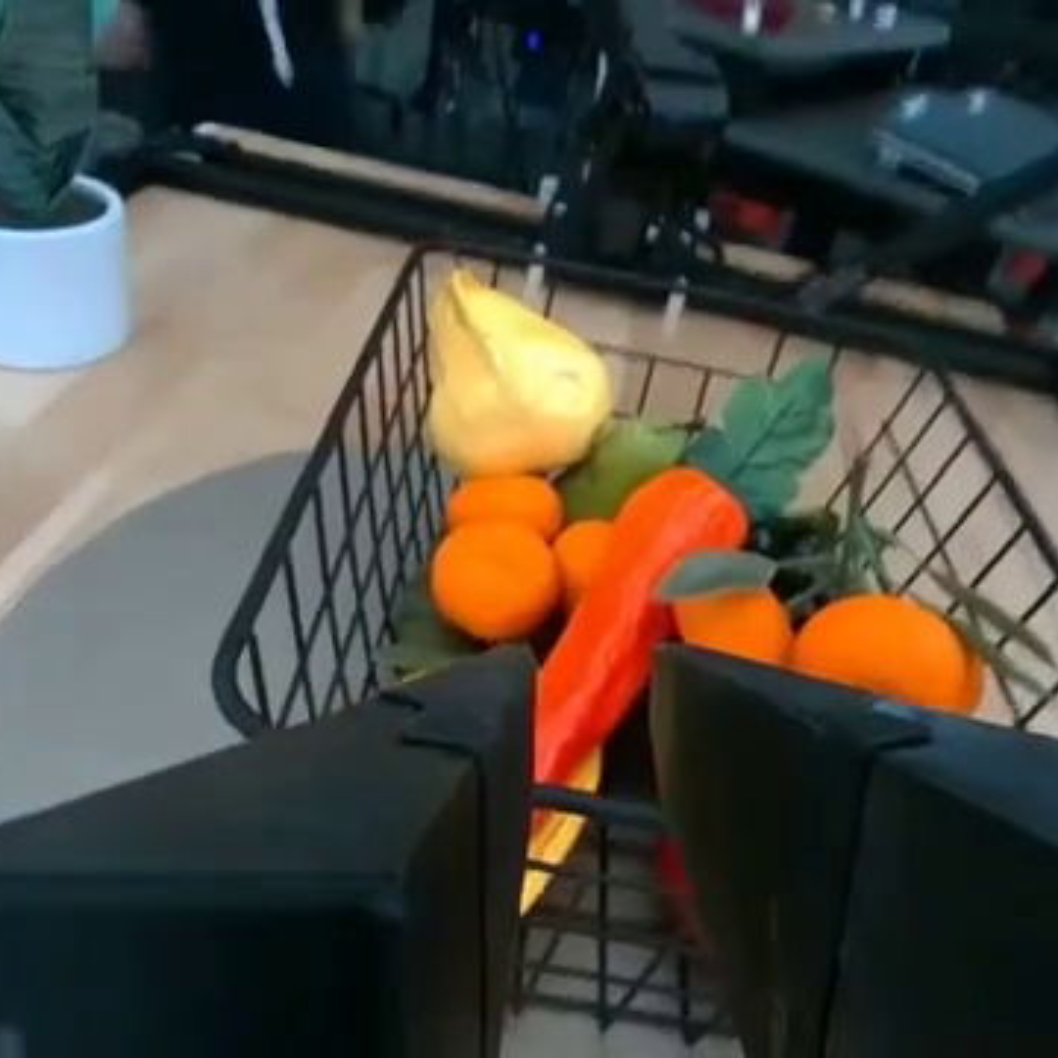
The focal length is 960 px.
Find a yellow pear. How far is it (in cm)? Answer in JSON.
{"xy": [504, 383], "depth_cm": 35.9}
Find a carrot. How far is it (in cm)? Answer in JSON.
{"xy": [630, 574], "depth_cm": 29.5}
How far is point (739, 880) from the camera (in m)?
0.080
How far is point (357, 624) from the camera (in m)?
0.372
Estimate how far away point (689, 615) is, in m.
0.274
